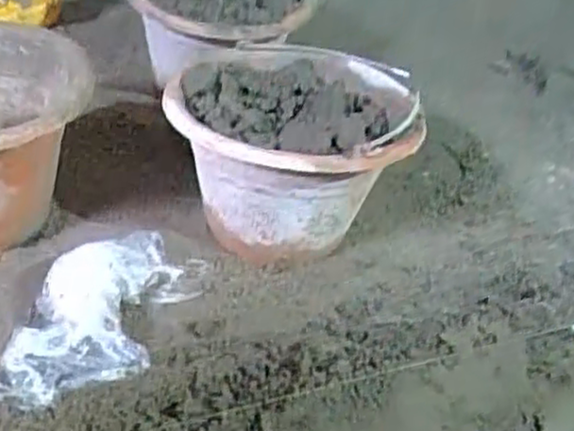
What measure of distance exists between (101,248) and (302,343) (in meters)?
0.217

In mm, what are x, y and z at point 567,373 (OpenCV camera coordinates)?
(254, 143, 699)

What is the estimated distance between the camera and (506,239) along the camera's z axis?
875 millimetres

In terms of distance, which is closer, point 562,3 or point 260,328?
point 260,328

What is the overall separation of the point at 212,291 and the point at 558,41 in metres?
0.746

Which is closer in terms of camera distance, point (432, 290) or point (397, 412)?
point (397, 412)

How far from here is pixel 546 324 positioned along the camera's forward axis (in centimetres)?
75.2

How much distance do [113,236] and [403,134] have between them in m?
0.307

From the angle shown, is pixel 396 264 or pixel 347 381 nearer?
pixel 347 381

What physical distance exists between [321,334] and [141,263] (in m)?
0.192

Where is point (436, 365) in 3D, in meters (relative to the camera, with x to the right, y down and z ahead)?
(0.135, 0.135, 0.689)

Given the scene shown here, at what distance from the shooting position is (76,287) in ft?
2.250

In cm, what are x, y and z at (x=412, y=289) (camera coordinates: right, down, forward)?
(13.0, 7.7, 79.6)

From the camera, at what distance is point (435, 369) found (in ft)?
2.252

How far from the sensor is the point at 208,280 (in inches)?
30.07

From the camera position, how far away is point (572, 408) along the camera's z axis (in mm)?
670

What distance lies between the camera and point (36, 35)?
78.5 cm

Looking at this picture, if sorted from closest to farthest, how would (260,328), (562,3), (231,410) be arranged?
(231,410) → (260,328) → (562,3)

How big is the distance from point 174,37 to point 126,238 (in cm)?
29.7

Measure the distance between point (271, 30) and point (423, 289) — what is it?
354 mm

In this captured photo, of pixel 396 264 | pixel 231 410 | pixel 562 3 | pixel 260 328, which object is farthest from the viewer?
pixel 562 3

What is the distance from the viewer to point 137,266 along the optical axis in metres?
0.745

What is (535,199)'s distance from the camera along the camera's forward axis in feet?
3.070
